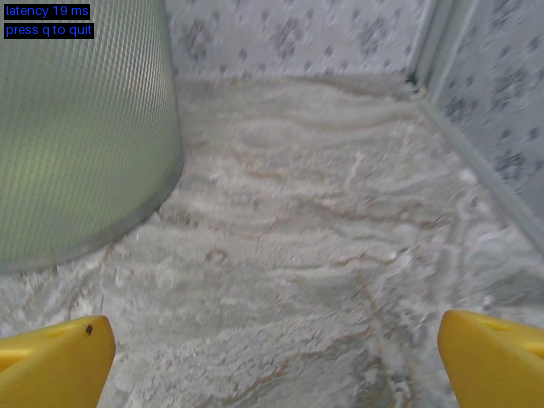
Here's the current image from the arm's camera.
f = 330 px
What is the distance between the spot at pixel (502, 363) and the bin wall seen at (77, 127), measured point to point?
around 192 millimetres

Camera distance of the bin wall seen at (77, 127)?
around 168 millimetres

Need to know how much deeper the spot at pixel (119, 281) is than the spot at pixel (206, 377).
around 38 millimetres

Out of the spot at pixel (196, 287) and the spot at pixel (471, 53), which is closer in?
the spot at pixel (196, 287)

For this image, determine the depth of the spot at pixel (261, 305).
around 207 millimetres

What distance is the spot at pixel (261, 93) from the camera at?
around 393 millimetres

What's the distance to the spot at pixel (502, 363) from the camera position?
around 69 millimetres

